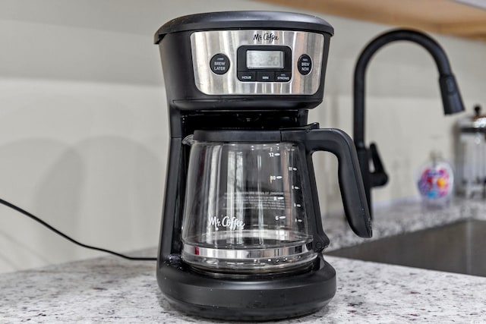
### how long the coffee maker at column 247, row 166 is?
0.4 m

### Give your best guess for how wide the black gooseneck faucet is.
0.2 m

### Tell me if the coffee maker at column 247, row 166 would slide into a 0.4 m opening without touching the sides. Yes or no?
yes

